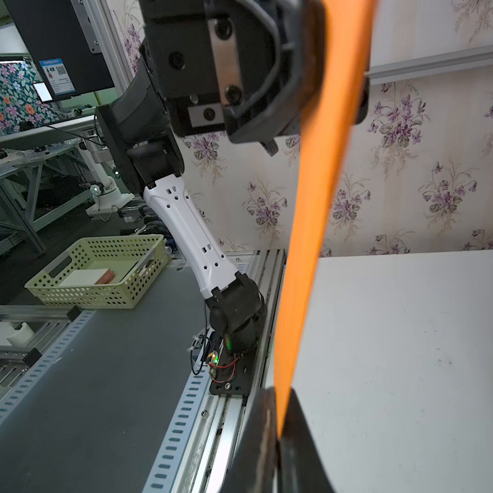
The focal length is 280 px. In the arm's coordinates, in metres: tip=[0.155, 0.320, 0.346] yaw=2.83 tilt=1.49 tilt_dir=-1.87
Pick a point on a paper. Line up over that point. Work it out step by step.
Paper: pixel (312, 239)
Spot straight below the gripper: below the image
Gap right in the image ≈ 0.018 m
Gap up in the image ≈ -0.001 m
Image right, in the arm's axes = (cos(yaw), sin(yaw)) = (cos(2.83), sin(2.83)) = (-0.952, 0.307)
Image up, in the arm's axes = (-sin(yaw), cos(yaw)) = (-0.307, -0.952)
Move = gap right · image right + gap up · image up = 0.018 · (-0.952, 0.307) + (-0.001) · (-0.307, -0.952) = (-0.017, 0.006) m
Goal = tip + move = (0.155, 0.320) + (-0.017, 0.006) = (0.138, 0.326) m
Distance to move = √((-0.017)² + 0.006²) = 0.018 m
Lined up already (within 0.02 m)? 0.018 < 0.02, so yes
